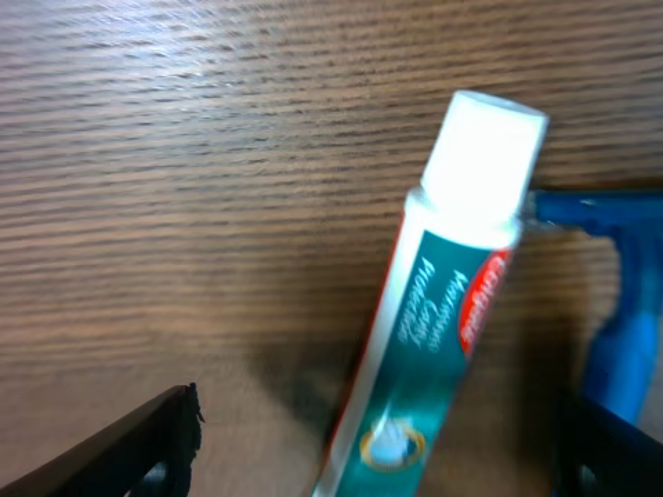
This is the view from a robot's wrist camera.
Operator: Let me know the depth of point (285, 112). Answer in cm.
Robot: 9.4 cm
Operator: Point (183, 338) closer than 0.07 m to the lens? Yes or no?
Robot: no
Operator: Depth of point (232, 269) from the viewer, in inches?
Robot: 4.4 in
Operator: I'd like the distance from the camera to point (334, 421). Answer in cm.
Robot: 12.4 cm
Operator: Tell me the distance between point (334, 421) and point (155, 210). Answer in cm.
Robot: 7.2 cm
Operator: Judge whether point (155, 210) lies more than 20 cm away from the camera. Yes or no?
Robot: no
